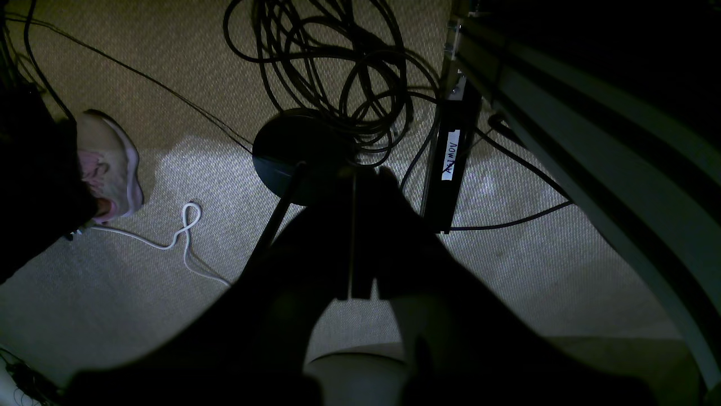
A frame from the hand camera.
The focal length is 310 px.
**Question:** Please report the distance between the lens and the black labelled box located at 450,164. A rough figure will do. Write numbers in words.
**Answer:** Seventy-six centimetres

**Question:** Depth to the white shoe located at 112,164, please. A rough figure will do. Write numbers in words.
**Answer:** Eighty centimetres

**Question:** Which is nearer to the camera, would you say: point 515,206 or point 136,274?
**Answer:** Point 515,206

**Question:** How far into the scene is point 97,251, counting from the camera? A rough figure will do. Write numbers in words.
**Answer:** One hundred three centimetres

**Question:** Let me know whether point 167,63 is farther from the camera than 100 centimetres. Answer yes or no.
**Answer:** No

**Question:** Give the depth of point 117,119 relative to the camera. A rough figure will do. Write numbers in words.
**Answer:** Seventy-seven centimetres

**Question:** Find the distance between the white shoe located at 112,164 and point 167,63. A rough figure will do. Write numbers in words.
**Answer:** Thirty-two centimetres

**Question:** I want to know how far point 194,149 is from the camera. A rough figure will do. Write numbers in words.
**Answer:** Eighty centimetres

